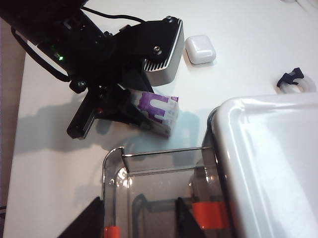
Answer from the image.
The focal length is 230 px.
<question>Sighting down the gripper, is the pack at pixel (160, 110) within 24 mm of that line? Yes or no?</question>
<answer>No.</answer>
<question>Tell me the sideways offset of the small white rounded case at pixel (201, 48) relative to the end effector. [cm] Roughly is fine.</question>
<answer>7 right</answer>
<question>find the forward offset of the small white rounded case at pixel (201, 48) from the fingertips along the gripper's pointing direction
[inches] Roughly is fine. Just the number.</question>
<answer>12</answer>
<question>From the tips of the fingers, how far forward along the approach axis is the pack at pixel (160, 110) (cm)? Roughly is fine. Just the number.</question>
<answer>17</answer>
